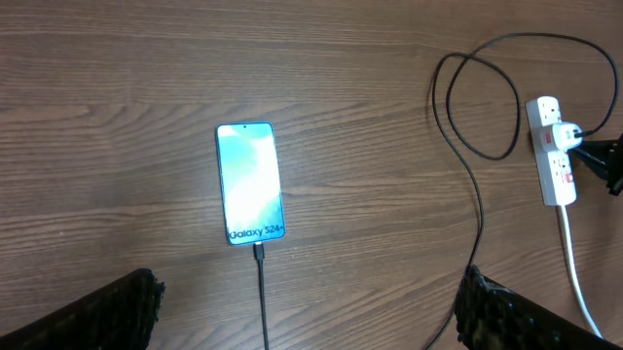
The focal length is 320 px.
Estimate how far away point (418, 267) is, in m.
0.495
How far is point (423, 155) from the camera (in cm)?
51.9
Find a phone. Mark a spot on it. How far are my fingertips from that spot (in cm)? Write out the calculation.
Where the fingertips would meet: pixel (309, 287), depth ≈ 9.5 cm
Phone: pixel (245, 139), depth ≈ 41.5 cm
Ahead = object depth - fingertip depth = 41.5 - 9.5 = 32.0 cm
Right of the fingertips ≈ -8.7 cm
Down from the fingertips ≈ -8.1 cm
Straight-line distance = √(ahead² + right² + down²) = √(32.0² + (-8.7)² + (-8.1)²) = 34.1 cm
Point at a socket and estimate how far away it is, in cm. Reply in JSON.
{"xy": [557, 183], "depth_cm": 58.1}
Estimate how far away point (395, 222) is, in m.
0.490
